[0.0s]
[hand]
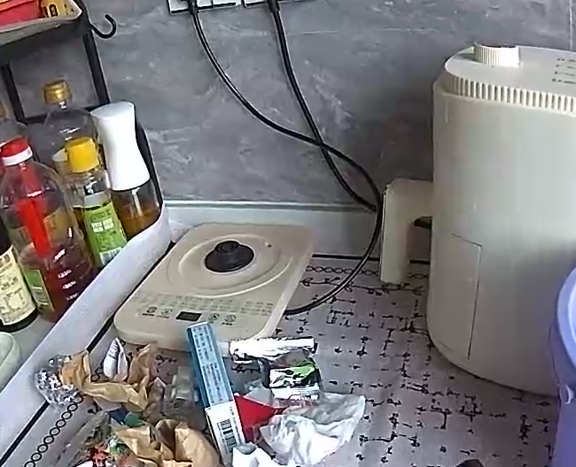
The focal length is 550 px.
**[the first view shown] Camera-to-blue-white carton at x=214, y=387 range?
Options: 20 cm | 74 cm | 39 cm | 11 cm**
39 cm

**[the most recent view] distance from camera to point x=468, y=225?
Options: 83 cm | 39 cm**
39 cm

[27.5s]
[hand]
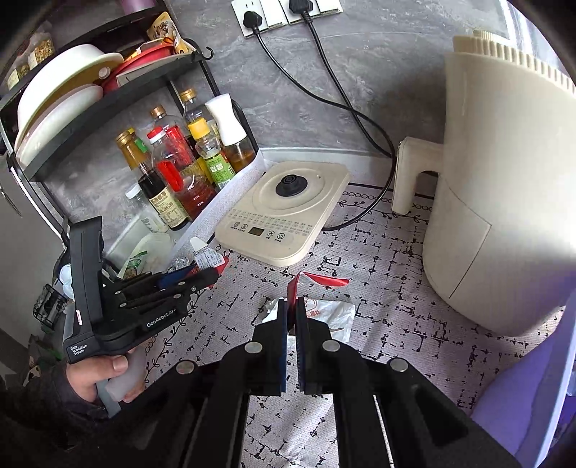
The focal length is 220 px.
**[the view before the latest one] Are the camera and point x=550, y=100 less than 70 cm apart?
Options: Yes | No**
Yes

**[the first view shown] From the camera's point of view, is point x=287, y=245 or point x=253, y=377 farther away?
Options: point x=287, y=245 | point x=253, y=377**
point x=287, y=245

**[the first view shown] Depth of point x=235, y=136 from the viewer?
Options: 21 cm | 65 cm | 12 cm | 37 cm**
65 cm

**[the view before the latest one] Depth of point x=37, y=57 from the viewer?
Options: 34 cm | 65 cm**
65 cm

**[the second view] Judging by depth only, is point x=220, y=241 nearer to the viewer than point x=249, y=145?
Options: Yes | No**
Yes

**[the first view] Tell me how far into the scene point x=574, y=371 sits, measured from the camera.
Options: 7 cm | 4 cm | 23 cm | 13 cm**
23 cm

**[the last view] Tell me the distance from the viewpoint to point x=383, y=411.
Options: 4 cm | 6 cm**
6 cm

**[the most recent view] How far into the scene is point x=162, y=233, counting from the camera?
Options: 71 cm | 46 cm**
46 cm

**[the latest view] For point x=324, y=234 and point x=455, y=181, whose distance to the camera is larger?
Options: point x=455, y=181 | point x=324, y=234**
point x=324, y=234

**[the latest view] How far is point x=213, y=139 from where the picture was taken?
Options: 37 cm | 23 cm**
37 cm

